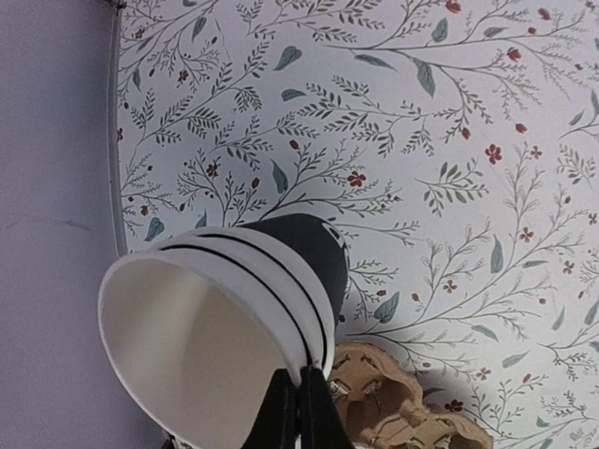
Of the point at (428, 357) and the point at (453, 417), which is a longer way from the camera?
point at (428, 357)
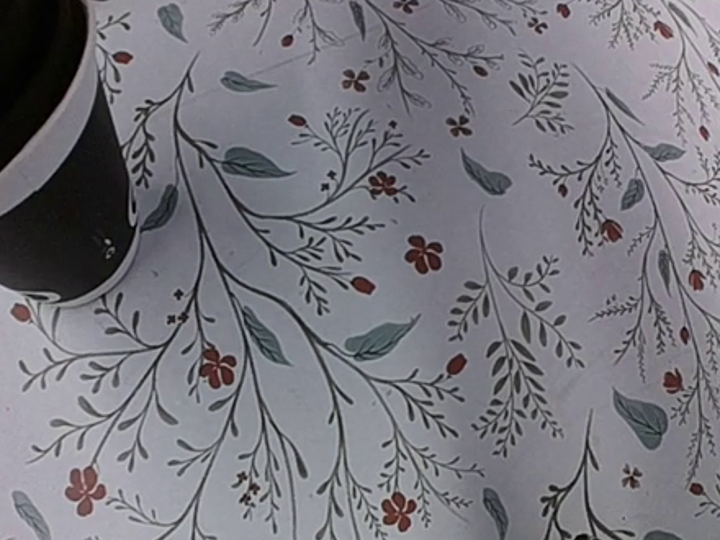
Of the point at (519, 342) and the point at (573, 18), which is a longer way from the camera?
point at (573, 18)
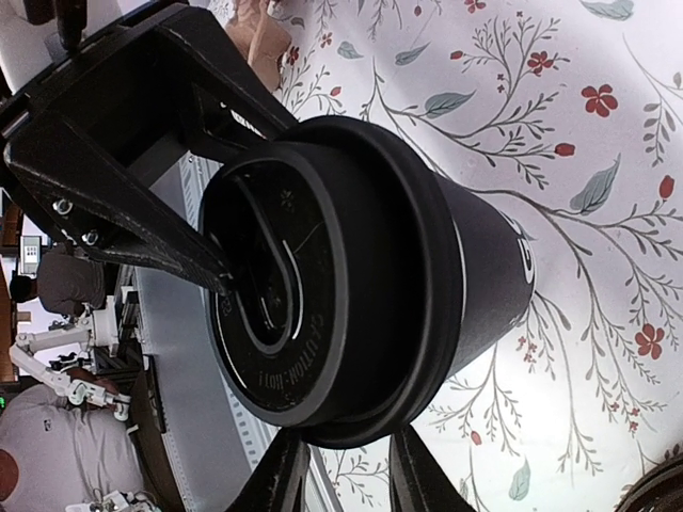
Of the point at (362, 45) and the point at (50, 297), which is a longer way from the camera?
point at (50, 297)
